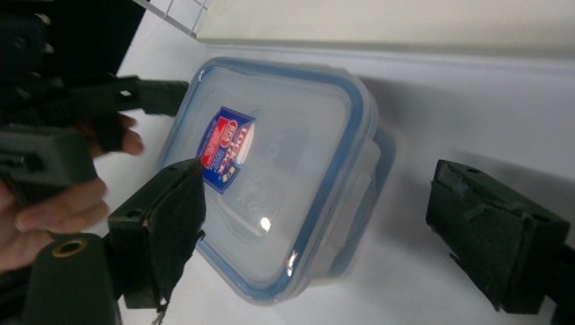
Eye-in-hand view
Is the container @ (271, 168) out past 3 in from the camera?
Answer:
yes
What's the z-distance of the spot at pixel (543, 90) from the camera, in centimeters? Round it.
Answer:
Approximately 11 cm.
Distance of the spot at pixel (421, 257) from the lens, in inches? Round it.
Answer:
It's 5 in away.
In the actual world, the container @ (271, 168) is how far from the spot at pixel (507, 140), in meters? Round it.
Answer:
My estimate is 0.09 m.
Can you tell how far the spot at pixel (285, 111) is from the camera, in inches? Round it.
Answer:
5 in from the camera.
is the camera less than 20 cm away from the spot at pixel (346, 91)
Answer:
yes
